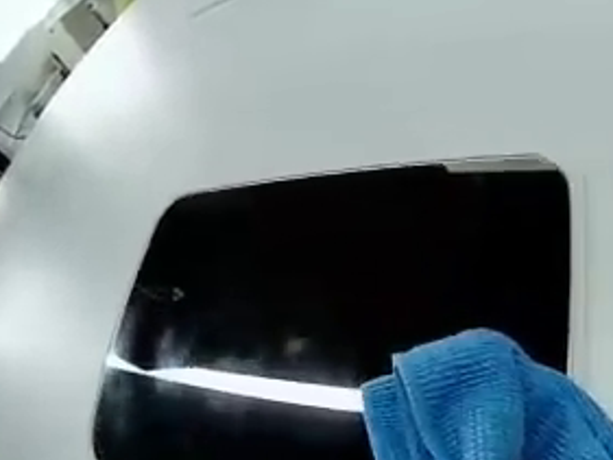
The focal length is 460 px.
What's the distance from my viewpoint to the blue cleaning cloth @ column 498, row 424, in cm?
Approximately 8.8cm.
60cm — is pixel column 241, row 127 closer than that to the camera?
Yes.
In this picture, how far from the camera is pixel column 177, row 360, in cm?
Approximately 20.7cm.
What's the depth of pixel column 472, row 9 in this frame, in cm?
Approximately 25.9cm.
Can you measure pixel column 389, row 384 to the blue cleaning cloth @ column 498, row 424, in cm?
Approximately 3.5cm.
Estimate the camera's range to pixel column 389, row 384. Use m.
Approximately 0.117m.
